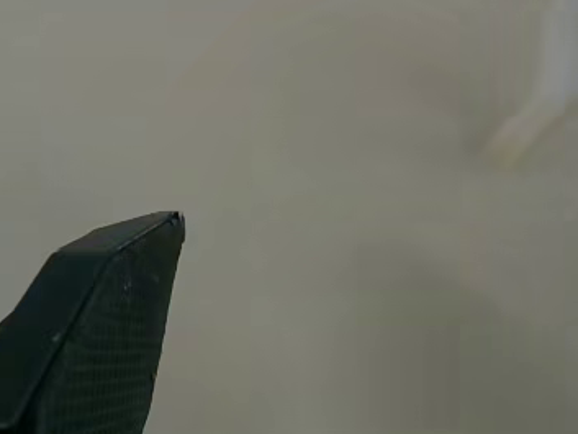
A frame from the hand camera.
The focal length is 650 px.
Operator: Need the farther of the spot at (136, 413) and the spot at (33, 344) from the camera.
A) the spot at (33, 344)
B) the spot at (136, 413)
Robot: B
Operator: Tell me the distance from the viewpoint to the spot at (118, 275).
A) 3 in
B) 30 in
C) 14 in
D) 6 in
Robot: A
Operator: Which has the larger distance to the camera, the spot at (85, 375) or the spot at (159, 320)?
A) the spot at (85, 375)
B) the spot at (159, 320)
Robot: B
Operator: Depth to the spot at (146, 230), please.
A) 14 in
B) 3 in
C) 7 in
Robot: B
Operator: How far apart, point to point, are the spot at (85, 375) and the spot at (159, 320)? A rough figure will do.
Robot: 1 in.
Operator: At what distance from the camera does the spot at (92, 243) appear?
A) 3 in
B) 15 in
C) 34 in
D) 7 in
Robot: A
